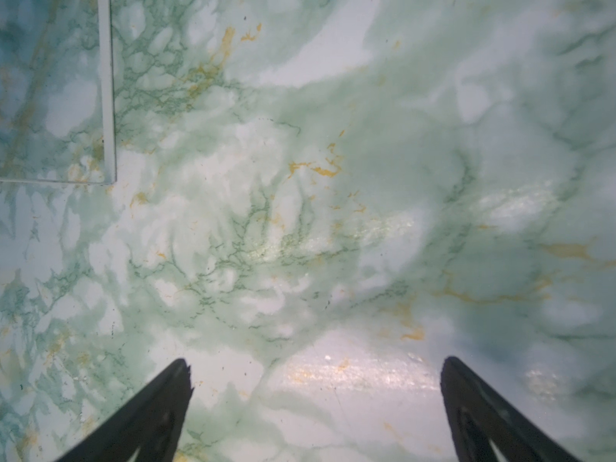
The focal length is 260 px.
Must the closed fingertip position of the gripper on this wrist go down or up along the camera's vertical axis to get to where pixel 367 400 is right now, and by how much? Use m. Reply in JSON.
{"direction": "down", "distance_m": 0.028}

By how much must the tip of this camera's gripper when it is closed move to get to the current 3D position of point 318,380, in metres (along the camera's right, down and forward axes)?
(0.005, 0.024, 0.040)

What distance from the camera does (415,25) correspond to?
10.2 centimetres

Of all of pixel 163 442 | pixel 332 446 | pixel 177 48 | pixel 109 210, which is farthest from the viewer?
pixel 109 210

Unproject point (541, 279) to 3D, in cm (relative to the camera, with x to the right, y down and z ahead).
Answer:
(8.4, 1.6, 9.2)

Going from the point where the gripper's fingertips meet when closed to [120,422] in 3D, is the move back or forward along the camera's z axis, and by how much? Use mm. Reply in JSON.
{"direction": "back", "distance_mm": 30}

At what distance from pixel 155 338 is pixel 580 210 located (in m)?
0.24

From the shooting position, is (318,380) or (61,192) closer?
(318,380)

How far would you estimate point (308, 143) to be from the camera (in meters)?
0.13

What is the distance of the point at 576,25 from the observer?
0.08 meters

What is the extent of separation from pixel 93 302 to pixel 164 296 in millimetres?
96

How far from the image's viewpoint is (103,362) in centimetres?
23.0

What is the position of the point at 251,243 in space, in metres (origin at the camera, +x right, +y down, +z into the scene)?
(-0.031, 0.006, 0.147)

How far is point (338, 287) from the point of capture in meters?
0.13

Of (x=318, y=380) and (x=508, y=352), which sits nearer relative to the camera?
(x=508, y=352)

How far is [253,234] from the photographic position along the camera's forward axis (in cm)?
14.6

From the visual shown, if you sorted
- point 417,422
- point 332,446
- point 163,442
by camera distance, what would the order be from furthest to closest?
1. point 332,446
2. point 417,422
3. point 163,442

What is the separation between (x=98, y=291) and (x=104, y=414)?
0.10 m

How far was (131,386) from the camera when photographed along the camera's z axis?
0.21 meters

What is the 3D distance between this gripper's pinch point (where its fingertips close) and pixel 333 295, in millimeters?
39

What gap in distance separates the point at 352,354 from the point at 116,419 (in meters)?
0.09

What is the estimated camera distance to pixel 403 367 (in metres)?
0.12

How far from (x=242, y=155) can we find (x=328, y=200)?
5.7 cm

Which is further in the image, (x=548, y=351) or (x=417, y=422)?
(x=417, y=422)

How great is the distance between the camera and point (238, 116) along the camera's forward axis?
0.14m

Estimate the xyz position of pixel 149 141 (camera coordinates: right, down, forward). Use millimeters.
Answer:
(-108, -58, 178)

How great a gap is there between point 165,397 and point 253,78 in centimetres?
13.7
